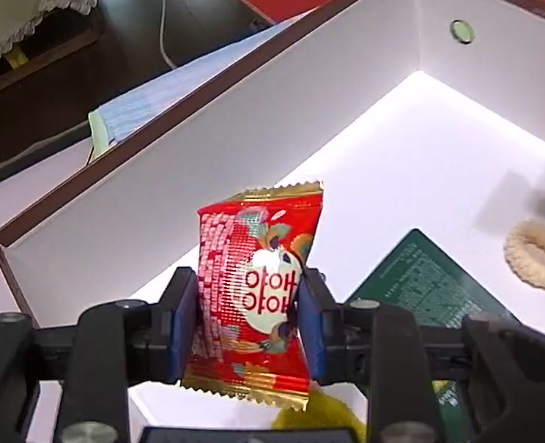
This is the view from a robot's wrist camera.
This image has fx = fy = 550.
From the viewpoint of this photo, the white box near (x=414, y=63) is 42.7cm away.
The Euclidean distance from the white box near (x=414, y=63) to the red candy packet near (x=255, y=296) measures 34.1cm.
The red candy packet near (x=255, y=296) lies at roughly 14.5cm from the camera.
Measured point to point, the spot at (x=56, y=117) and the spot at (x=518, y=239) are 170.0cm apart.
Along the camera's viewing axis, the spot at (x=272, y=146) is 36.9cm out.
